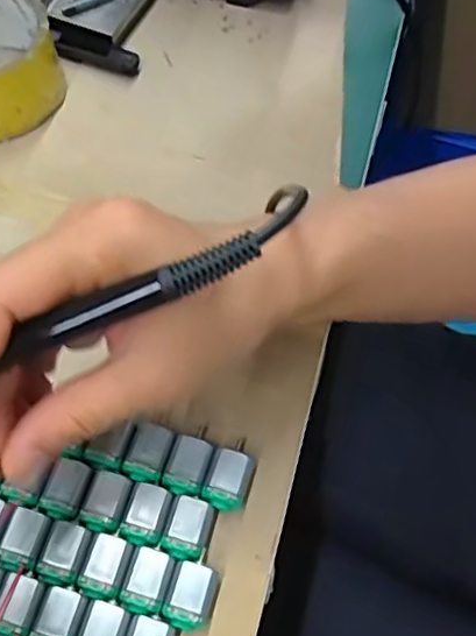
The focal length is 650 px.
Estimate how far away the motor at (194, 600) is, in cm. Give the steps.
Endpoints: (204, 565), (179, 630)
True size ≈ 3.0 cm
Size in pixels = √((204 − 179)² + (630 − 565)²) = 70 px
Depth = focal length × true size / size in pixels = 650 × 3.0 / 70 = 27.9 cm
